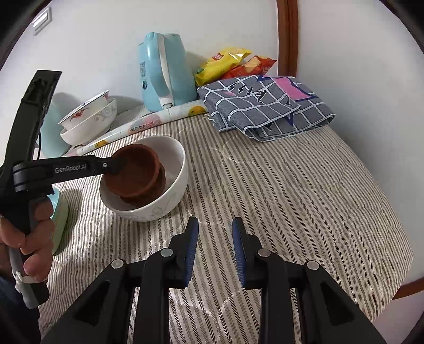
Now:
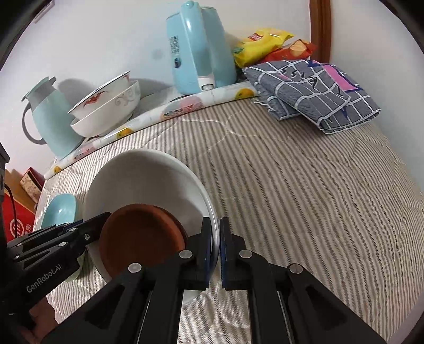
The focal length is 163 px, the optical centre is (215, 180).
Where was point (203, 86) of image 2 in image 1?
[163, 105]
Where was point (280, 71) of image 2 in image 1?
[228, 88]
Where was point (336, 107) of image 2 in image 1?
[276, 116]
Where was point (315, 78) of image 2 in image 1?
[263, 92]
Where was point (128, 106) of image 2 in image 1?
[105, 121]
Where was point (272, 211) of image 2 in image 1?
[192, 204]
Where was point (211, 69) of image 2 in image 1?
[169, 91]
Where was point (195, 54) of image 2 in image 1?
[153, 79]
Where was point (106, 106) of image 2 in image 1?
[87, 121]
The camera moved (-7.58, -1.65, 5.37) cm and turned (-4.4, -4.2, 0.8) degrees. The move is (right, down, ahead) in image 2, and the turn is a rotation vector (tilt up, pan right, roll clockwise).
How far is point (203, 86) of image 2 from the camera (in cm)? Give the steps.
Same point in image 1: (163, 105)
Lens distortion: too large to triangulate
Depth ≈ 28.4 cm
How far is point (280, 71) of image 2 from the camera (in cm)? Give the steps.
Same point in image 1: (228, 88)
Lens distortion: too large to triangulate
Depth ≈ 23.8 cm
